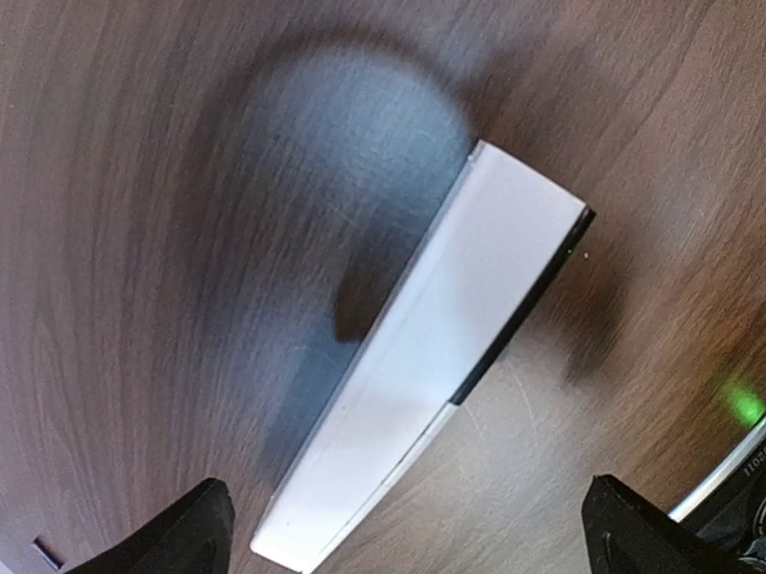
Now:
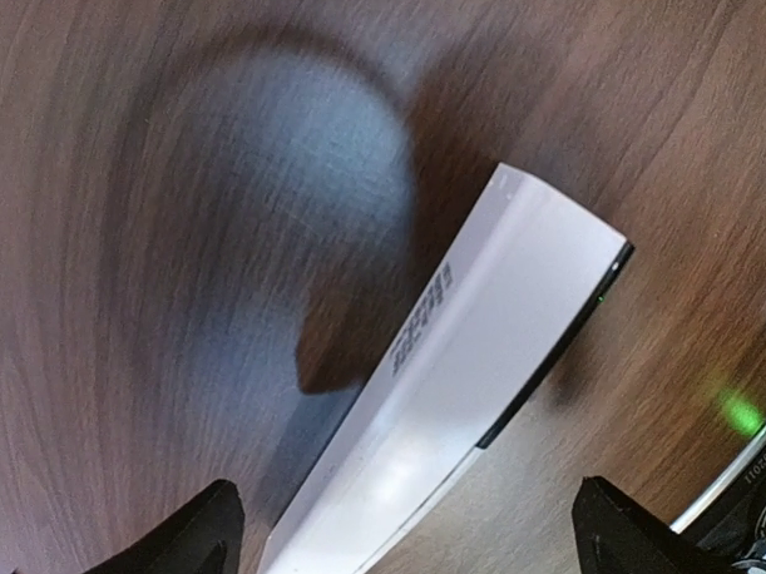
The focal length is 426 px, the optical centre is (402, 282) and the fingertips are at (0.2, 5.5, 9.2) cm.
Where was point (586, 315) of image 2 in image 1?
[549, 275]
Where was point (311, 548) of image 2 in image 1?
[301, 500]
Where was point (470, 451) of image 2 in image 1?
[444, 407]
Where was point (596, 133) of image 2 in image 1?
[573, 113]
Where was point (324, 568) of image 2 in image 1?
[314, 522]
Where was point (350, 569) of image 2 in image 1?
[338, 525]
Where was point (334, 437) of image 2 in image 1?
[331, 397]
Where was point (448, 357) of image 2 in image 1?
[419, 309]
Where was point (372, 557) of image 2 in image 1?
[358, 512]
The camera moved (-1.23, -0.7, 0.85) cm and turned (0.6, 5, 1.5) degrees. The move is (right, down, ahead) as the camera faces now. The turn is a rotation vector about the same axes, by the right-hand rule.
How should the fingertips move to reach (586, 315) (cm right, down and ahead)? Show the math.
Match in image 1: (549, 275)
Lens distortion: small
Without the rotation = (549, 275) rotated by (-0.6, -5, -1.5) degrees = (508, 276)
Shift in x = 508 − 586 = -78 px
Pixels from centre = 508 − 402 = 106 px
Depth = (focal length × move right − pixels from centre × move ahead) ÷ shift = (426 × (-1.23) − 106 × 0.85) ÷ (-78) = (-523.98 − 90.1) ÷ (-78) = -614.08 ÷ (-78) = 7.9 cm
Right of the camera ≈ 3.6 cm
Down from the camera ≈ 0.7 cm
Offset = (right, down, depth) − fingertips = (3.6, 0.7, 7.9) − (0.2, 5.5, 9.2) = (3.4, -4.8, -1.3) cm
Between the fingers? no
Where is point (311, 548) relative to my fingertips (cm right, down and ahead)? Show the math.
Match in image 1: (301, 500)
Lens distortion: significant, but it mostly cancels in the depth
Without the rotation = (301, 500) rotated by (-0.6, -5, -1.5) degrees = (266, 514)
Shift in x = 266 − 311 = -45 px
Pixels from centre = 266 − 402 = -136 px
Depth = (focal length × move right − pixels from centre × move ahead) ÷ shift = (426 × (-1.23) − (-136) × 0.85) ÷ (-45) = (-523.98 − (-115.6)) ÷ (-45) = -408.38 ÷ (-45) = 9.1 cm
Right of the camera ≈ -2.3 cm
Down from the camera ≈ 6.7 cm
Offset = (right, down, depth) − fingertips = (-2.3, 6.7, 9.1) − (0.2, 5.5, 9.2) = (-2.5, 1.2, -0.1) cm
Between the fingers? maybe
